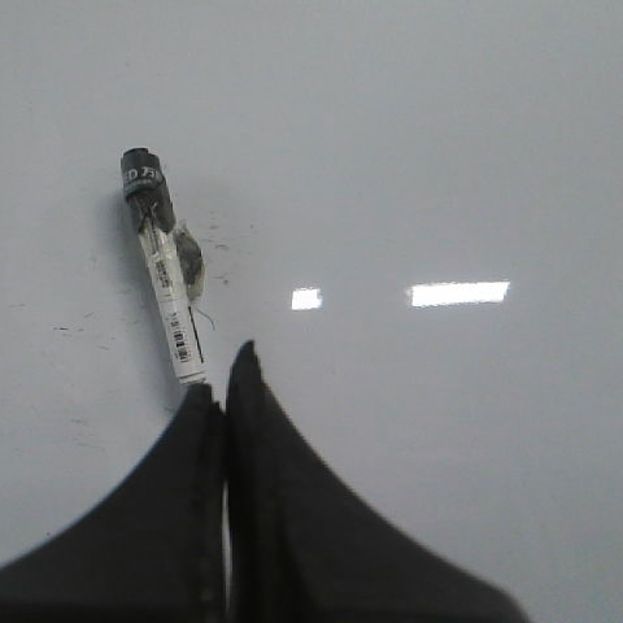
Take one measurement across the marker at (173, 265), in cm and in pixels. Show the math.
Real size ≈ 11.1 cm
Opposite edges: (140, 148), (204, 372)
Size in the image = √((204 - 140)² + (372 - 148)²) = 233 px
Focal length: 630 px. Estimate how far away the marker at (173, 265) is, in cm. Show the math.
Distance = focal length · real size / size in the image = 630 · 11.1 / 233 = 30.0 cm
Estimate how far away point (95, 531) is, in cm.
7.1
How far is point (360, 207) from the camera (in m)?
0.328
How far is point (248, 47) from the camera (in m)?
0.338
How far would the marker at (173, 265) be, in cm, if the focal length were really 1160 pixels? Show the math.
Distance = focal length · real size / size in the image = 1160 · 11.1 / 233 = 55.3 cm
